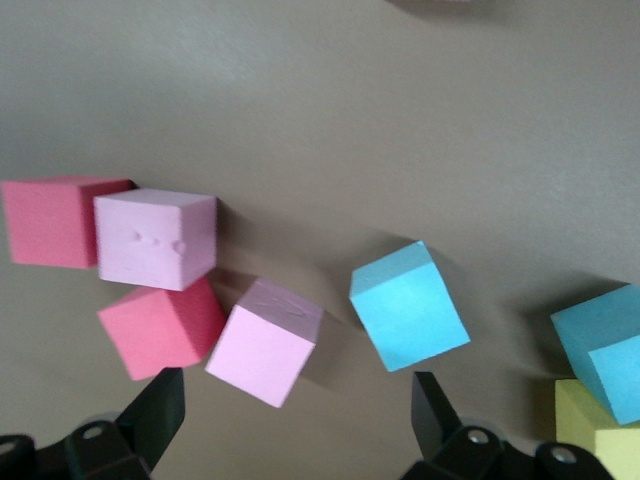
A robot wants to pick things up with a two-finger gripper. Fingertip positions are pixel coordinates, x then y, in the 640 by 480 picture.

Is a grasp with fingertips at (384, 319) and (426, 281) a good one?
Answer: No

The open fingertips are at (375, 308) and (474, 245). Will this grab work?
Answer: No

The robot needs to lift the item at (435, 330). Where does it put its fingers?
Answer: [[356, 322], [458, 279]]

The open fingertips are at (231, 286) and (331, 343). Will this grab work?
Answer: Yes

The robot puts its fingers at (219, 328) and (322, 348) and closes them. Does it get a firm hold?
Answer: Yes

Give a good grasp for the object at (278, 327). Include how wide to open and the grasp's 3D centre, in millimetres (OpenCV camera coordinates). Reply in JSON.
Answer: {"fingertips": [[222, 314], [316, 362]], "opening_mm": 82, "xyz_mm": [-41, 73, 300]}

